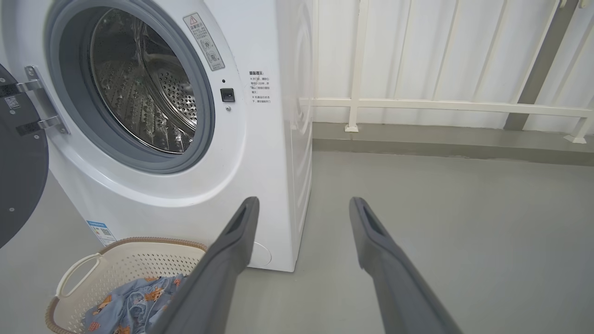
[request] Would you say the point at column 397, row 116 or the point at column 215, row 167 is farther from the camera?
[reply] The point at column 397, row 116.
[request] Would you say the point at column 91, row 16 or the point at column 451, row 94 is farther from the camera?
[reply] The point at column 451, row 94.
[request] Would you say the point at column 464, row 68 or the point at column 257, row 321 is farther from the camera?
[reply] The point at column 464, row 68.
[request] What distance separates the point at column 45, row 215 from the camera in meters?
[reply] Roughly 0.847 m.
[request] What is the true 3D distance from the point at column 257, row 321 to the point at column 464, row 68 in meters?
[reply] Roughly 1.237 m.
